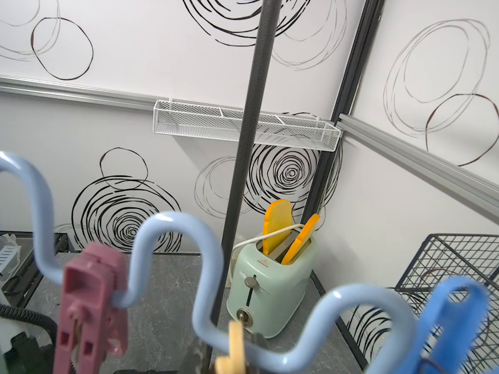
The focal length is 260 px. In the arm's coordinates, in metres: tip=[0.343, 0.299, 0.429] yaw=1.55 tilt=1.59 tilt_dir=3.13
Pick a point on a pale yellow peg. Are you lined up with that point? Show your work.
Pale yellow peg: pixel (234, 352)
Where the gripper would land if lowered vertically: (228, 345)
Error right in the picture ≈ -0.001 m
Error up in the picture ≈ -0.012 m
Picture right, in the arm's axes = (cos(yaw), sin(yaw)) = (cos(1.55), sin(1.55)) = (0.021, 1.000)
Picture up, in the arm's axes = (-sin(yaw), cos(yaw)) = (-1.000, 0.021)
Move = error right * picture right + error up * picture up = -0.001 * (0.021, 1.000) + (-0.012) * (-1.000, 0.021) = (0.012, -0.001) m
New position = tip + move = (0.343, 0.299) + (0.012, -0.001) = (0.355, 0.298) m
Length of the move = sqrt(0.012^2 + (-0.001)^2) = 0.012 m
Lined up (within 0.02 m)? 0.012 < 0.02, so yes
